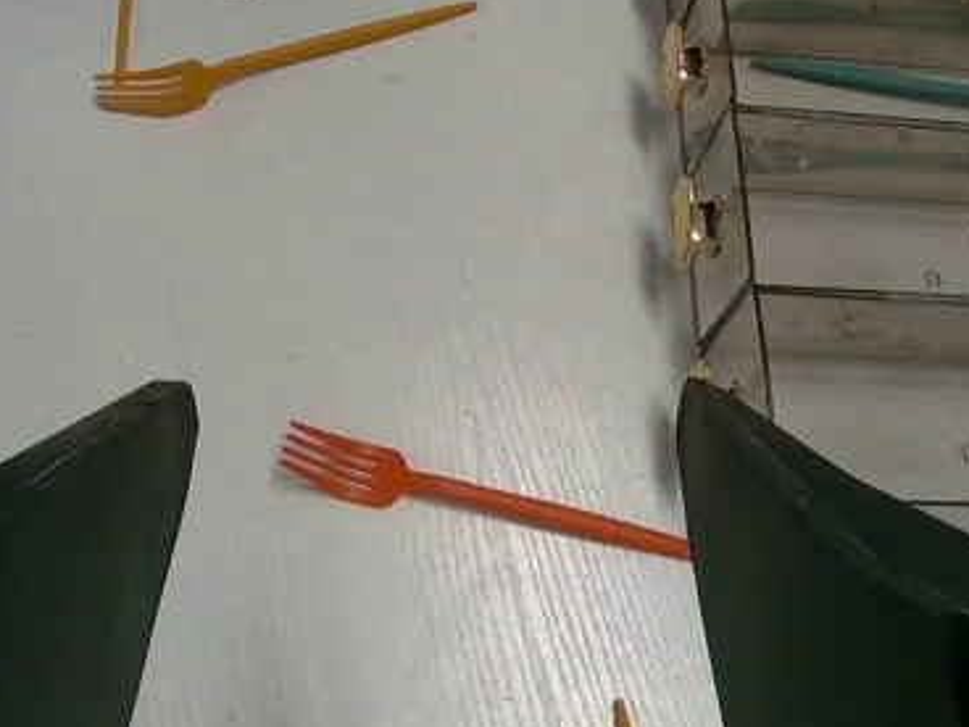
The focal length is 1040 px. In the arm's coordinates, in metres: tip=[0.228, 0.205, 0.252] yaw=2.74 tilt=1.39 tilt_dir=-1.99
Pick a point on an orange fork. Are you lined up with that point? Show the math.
Orange fork: at (367, 475)
Spot straight below the gripper: (373, 669)
Offset right in the picture: about -0.006 m
Offset up in the picture: about 0.068 m
Picture right, in the arm's axes = (cos(yaw), sin(yaw)) = (cos(2.74), sin(2.74)) = (-0.920, 0.391)
Picture up, in the arm's axes = (-sin(yaw), cos(yaw)) = (-0.391, -0.920)
Move = offset right * picture right + offset up * picture up = -0.006 * (-0.920, 0.391) + 0.068 * (-0.391, -0.920) = (-0.021, -0.065) m
Goal = tip + move = (0.228, 0.205) + (-0.021, -0.065) = (0.207, 0.140) m
Distance to move = sqrt((-0.021)^2 + (-0.065)^2) = 0.068 m
Lined up (within 0.02 m)? 0.068 >= 0.02, so no
